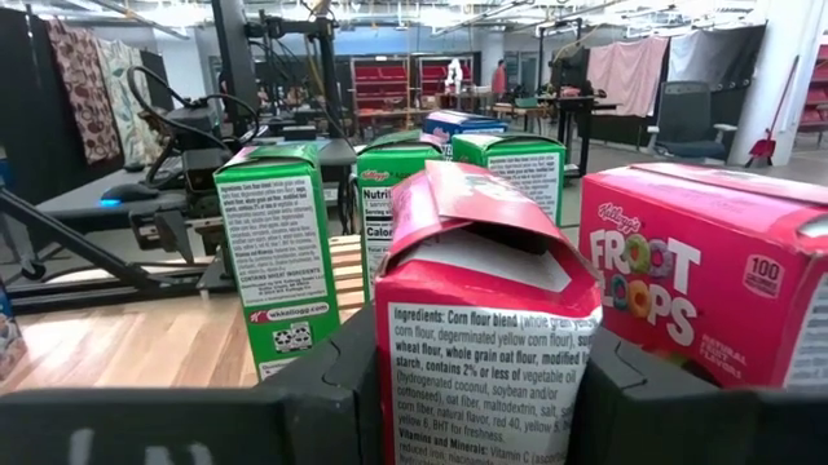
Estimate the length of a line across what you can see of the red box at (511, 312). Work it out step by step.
True span ~ 3.8 cm
Edges: (375, 312), (602, 312)
Span in the image = 602 - 375 = 227 px
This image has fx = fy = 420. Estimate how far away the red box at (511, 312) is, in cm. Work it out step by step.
Distance = focal length * true span / span in the image = 420 * 3.8 / 227 = 7.0 cm
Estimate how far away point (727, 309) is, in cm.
9.2
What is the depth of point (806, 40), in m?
3.57
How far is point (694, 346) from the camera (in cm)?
10.2
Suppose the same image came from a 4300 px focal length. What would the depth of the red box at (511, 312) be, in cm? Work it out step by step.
Distance = focal length * true span / span in the image = 4300 * 3.8 / 227 = 72.0 cm
